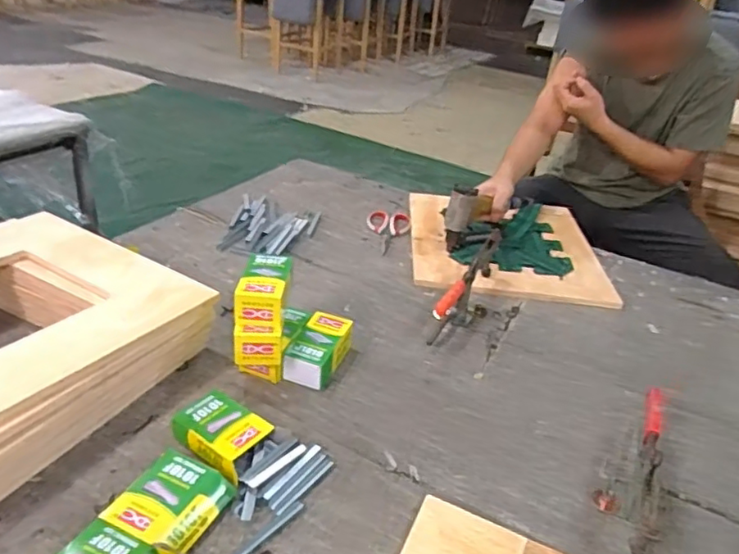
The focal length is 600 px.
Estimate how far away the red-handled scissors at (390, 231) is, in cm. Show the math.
Edges: (366, 223), (410, 224)
Real span parallel to the image plane: about 10.0 cm
Span in the image = sqrt((410 - 366)^2 + (224 - 223)^2) = 44 px
Depth = focal length * real span / span in the image = 600 * 10.0 / 44 = 136.4 cm
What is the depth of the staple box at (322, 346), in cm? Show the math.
Edges: (339, 316), (297, 384)
Real span parallel to the image plane: about 12.4 cm
Span in the image = sqrt((339 - 297)^2 + (384 - 316)^2) = 80 px
Depth = focal length * real span / span in the image = 600 * 12.4 / 80 = 93.0 cm
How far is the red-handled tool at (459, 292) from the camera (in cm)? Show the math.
Edges: (479, 234), (431, 345)
Real span parallel to the image plane: about 21.7 cm
Span in the image = sqrt((479 - 431)^2 + (345 - 234)^2) = 121 px
Depth = focal length * real span / span in the image = 600 * 21.7 / 121 = 107.6 cm
